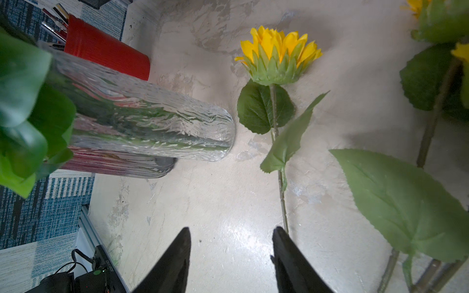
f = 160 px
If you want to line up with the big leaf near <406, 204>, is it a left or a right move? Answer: right
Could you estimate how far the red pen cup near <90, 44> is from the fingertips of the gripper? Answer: The gap is 450 mm.
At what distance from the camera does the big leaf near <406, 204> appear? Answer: It's about 123 mm away.
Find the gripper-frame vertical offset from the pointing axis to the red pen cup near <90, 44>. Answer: Move the gripper 110 mm up.
